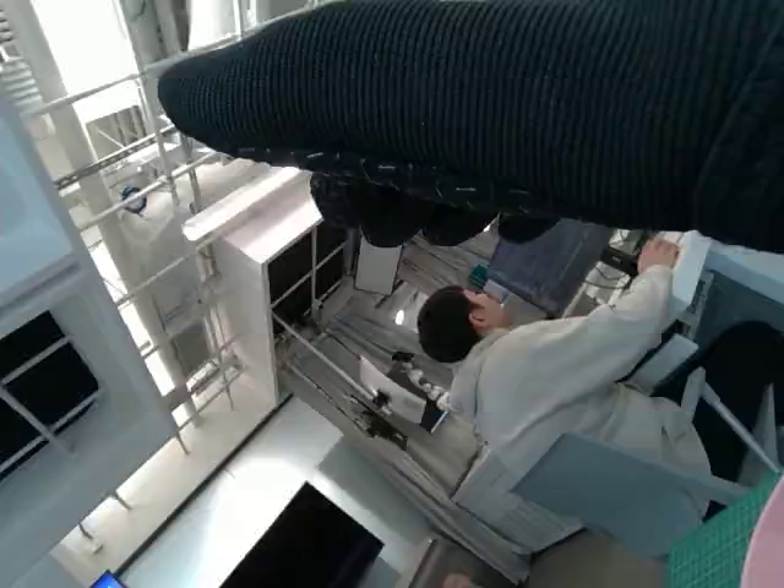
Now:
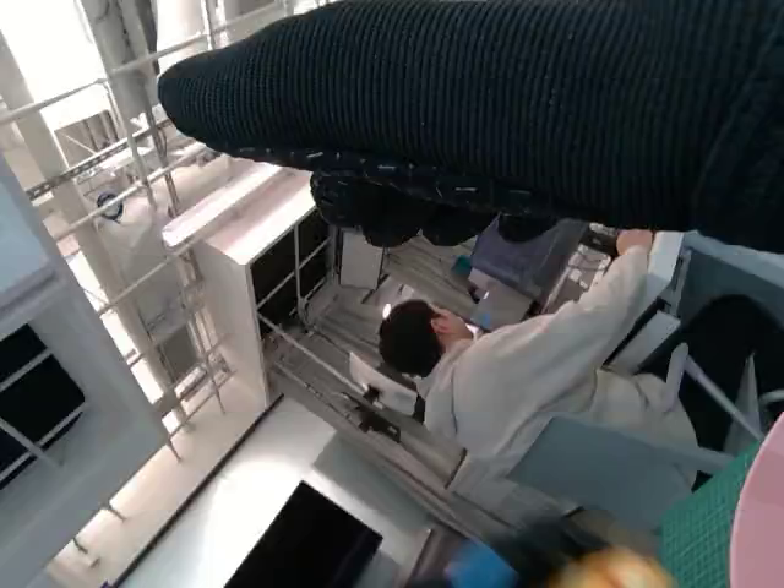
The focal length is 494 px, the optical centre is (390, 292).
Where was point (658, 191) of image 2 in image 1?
on the gripper
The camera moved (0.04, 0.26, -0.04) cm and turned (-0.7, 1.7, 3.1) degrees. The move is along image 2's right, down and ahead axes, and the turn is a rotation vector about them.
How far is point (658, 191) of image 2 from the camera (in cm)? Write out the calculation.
Match in image 1: it moves with the camera, so can't triangulate
Depth ≈ 6.4 cm
